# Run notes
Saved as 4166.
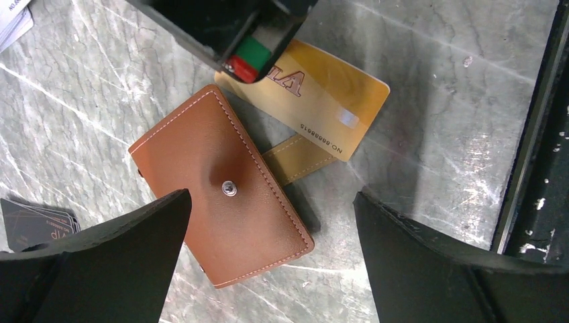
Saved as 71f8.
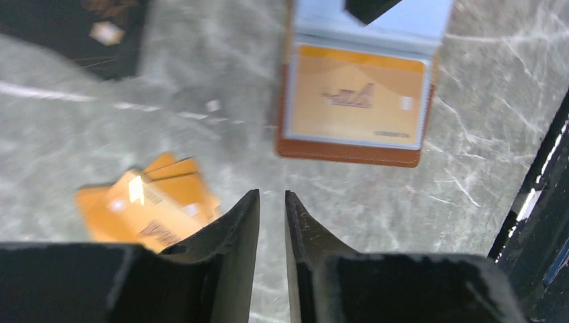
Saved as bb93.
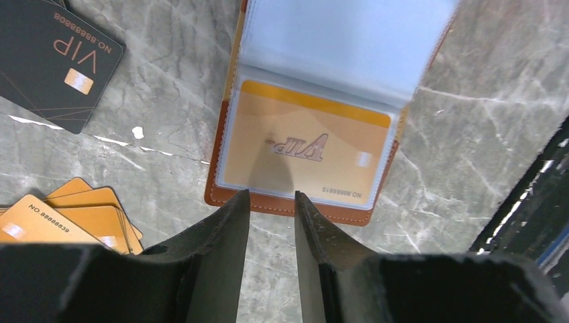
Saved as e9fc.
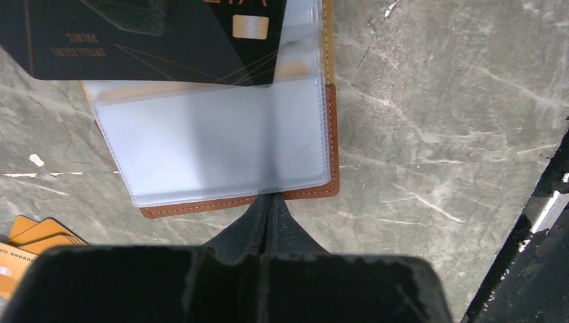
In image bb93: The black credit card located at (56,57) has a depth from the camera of 13.4 cm.
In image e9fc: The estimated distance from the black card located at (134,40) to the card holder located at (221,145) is 5.0 cm.
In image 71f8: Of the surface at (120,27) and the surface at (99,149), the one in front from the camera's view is the surface at (120,27).
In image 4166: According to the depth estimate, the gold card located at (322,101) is 13.4 cm from the camera.
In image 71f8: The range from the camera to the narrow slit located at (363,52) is 18.1 cm.
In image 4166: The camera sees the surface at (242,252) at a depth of 16.7 cm.
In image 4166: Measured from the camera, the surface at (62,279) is 6.4 cm away.
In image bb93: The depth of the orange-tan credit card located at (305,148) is 16.0 cm.
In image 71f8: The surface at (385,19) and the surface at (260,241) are 17.8 cm apart.
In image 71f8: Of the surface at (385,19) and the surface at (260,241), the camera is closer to the surface at (385,19).
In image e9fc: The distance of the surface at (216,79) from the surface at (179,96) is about 2.0 cm.
